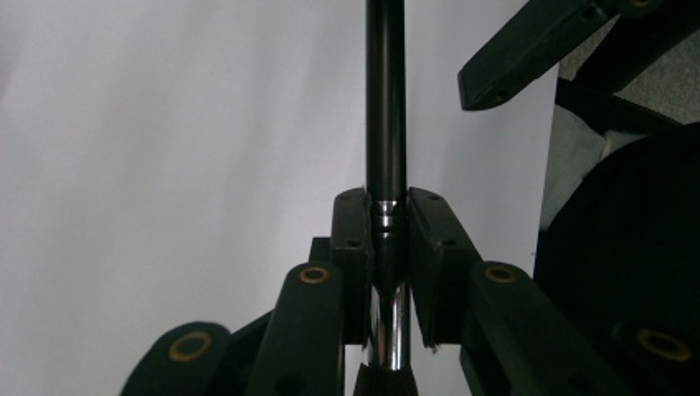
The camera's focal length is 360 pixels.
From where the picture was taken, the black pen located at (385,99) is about 0.090 meters away.
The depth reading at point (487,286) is 0.062 meters.
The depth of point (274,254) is 0.190 meters.
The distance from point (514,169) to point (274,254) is 0.145 meters.
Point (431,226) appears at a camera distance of 0.078 meters.
